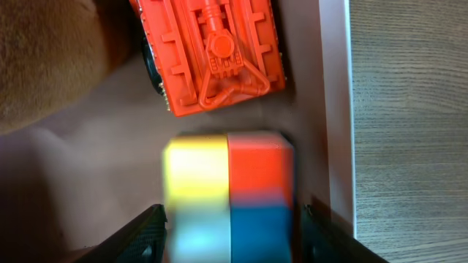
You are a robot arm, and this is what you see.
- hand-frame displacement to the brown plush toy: Left: 5.7 cm, up: 6.6 cm, forward: 1.8 cm
